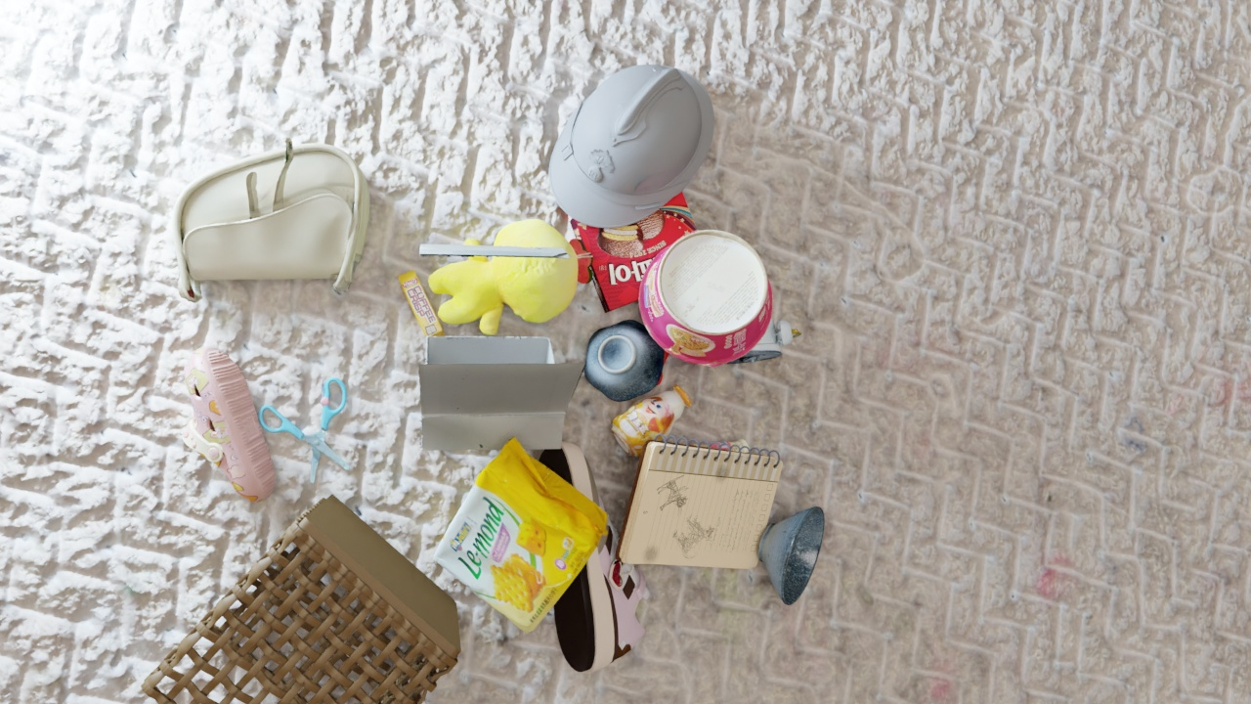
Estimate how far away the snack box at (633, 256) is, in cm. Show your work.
Opposite edges: (574, 250), (694, 222)
Physical span ≈ 16.6 cm
Span in the image = √((694 − 574)² + (250 − 222)²) = 123 px
Focal length ≈ 900 px
Distance from the camera = focal length × physical span ÷ span in the image = 900 × 16.6 ÷ 123 = 121.5 cm
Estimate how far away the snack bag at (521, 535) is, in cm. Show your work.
Opposite edges: (563, 477), (474, 594)
Physical span ≈ 17.5 cm
Span in the image = √((563 − 474)² + (594 − 477)²) = 147 px
Distance from the camera = focal length × physical span ÷ span in the image = 900 × 17.5 ÷ 147 = 107.1 cm
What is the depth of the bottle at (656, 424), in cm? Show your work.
Opposite edges: (618, 443), (685, 391)
Physical span ≈ 11.3 cm
Span in the image = √((685 − 618)² + (443 − 391)²) = 85 px
Distance from the camera = focal length × physical span ÷ span in the image = 900 × 11.3 ÷ 85 = 119.6 cm
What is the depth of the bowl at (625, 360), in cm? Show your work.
Opposite edges: (585, 360), (665, 359)
Physical span ≈ 10.5 cm
Span in the image = √((665 − 585)² + (360 − 359)²) = 80 px
Distance from the camera = focal length × physical span ÷ span in the image = 900 × 10.5 ÷ 80 = 118.1 cm
